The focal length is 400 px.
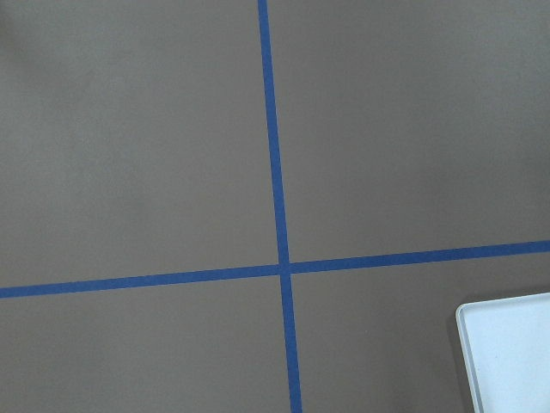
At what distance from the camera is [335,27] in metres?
0.418

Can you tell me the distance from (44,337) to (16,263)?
81mm

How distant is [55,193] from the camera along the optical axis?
0.416 meters

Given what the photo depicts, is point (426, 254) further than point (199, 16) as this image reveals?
No

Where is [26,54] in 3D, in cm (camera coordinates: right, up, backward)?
(-28.4, 17.5, -45.3)

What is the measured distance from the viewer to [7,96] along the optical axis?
0.445 meters

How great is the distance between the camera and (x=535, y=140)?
1.230 ft

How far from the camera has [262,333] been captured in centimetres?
36.8

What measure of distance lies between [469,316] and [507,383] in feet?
0.202

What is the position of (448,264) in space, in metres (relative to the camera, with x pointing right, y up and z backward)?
(0.157, -0.050, -0.362)

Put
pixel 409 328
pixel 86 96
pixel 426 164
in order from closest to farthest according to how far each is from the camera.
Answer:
pixel 409 328 → pixel 426 164 → pixel 86 96

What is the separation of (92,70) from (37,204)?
15.6cm

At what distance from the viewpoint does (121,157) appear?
41.6 cm

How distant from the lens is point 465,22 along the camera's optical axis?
0.405 meters

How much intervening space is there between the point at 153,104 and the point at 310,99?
0.166m

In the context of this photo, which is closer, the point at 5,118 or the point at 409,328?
the point at 409,328

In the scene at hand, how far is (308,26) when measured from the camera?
422 mm

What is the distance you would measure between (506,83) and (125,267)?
1.356 ft

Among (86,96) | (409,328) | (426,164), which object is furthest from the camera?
(86,96)

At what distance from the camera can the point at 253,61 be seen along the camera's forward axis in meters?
0.421

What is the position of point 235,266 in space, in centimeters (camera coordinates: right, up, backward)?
(-3.8, -5.5, -38.2)

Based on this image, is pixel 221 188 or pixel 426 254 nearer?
pixel 426 254

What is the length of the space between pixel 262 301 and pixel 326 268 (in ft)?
0.220
